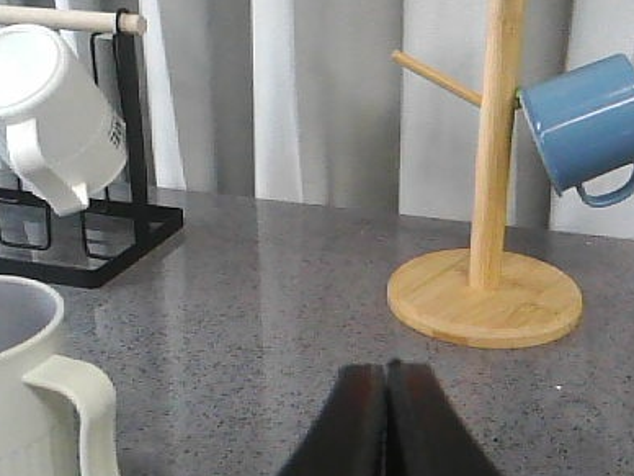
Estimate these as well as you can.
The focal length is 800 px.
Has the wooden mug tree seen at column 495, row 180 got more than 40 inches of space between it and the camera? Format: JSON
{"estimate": false}

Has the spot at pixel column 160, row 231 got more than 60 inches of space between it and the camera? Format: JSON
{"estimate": false}

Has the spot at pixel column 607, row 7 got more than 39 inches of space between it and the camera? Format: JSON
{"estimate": false}

